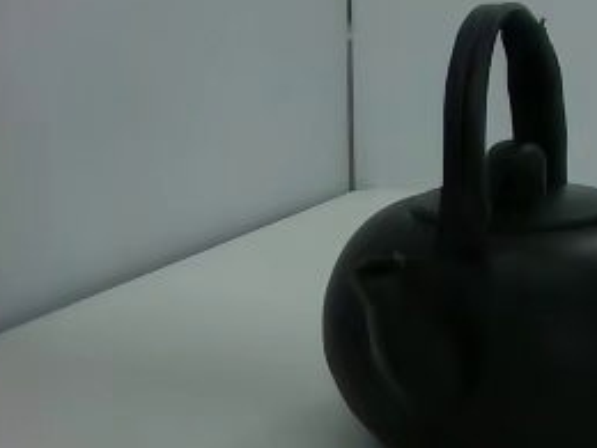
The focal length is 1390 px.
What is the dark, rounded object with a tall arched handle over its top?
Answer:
A black teapot
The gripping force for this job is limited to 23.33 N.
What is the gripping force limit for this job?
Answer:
The gripping force limit is 23.33 N.
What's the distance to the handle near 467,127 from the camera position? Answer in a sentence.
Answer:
The distance between the camera and the handle near 467,127 comes out to 0.448 m.
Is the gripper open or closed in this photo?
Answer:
Can't tell; no gripper is visible
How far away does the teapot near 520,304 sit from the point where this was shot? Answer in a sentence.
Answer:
The distance between the lens and the teapot near 520,304 is 0.442 m.
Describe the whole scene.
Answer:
A black teapot with an arched handle, a lid and a short spout sits on a plain pale surface, partly cut off at the right edge of the photo. Pale walls stand behind it and meet at a corner with a dark vertical gap. The lighting is dim and nothing else is on the surface.
